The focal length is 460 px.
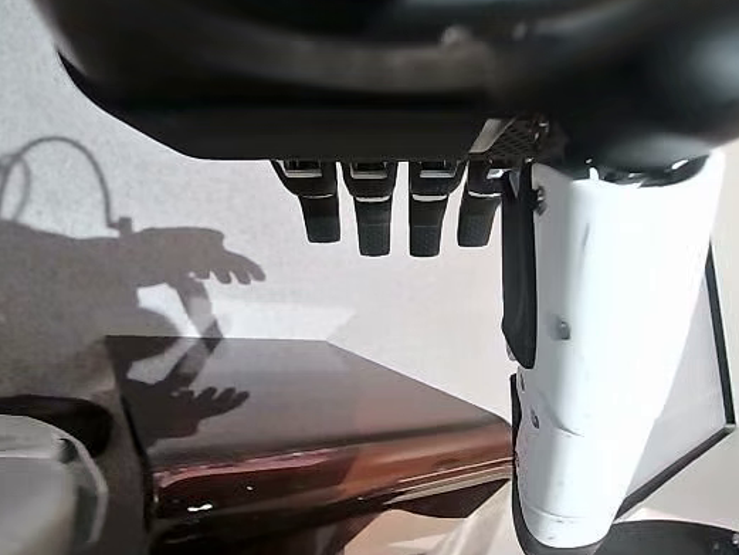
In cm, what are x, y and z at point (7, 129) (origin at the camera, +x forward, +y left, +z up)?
(52.4, 39.3, 16.1)

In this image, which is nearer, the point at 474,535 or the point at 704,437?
the point at 474,535

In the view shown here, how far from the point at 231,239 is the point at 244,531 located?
447mm

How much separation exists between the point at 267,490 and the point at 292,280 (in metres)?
0.440

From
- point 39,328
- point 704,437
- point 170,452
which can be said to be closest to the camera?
point 170,452

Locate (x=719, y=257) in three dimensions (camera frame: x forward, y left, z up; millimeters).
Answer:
(1417, -1159, 67)

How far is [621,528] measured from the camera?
508 millimetres

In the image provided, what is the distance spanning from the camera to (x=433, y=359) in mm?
802

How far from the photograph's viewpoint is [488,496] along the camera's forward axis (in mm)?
380

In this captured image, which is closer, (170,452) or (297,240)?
(170,452)

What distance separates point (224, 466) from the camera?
0.806 feet

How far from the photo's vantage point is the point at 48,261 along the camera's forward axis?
1.730 ft

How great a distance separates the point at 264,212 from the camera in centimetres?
65.7

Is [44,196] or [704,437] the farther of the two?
[704,437]

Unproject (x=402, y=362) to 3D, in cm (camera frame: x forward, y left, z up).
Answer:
(76.7, -5.5, -14.5)

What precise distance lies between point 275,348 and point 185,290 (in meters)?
0.137

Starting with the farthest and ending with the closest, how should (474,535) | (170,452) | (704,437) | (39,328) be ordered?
(704,437) → (474,535) → (39,328) → (170,452)

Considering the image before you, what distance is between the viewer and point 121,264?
563mm

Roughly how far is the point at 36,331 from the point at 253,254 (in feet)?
0.829

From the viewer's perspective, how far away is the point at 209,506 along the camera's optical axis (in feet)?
0.760

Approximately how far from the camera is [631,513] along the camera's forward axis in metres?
1.021

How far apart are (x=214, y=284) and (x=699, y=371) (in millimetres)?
1506

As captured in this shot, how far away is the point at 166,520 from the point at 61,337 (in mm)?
394
